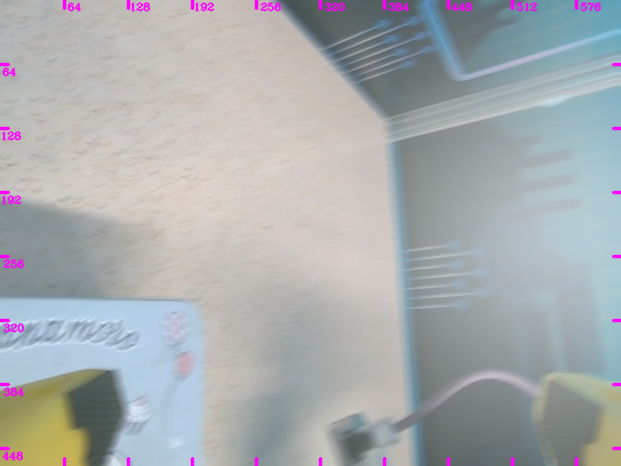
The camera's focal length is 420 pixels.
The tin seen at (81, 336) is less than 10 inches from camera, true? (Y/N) Y.
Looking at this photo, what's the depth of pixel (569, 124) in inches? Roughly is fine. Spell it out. Twenty-eight inches.
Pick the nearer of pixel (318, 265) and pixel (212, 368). Pixel (212, 368).
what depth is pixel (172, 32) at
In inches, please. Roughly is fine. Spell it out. Fourteen inches.
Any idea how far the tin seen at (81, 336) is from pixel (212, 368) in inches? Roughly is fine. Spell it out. Seven inches.
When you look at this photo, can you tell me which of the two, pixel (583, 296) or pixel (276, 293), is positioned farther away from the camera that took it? Pixel (583, 296).
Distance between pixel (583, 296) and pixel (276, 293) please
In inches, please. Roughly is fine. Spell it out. Twenty-one inches.
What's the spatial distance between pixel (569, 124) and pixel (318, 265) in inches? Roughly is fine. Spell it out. Twenty-one inches.
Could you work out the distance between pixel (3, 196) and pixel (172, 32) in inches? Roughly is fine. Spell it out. Eight inches.
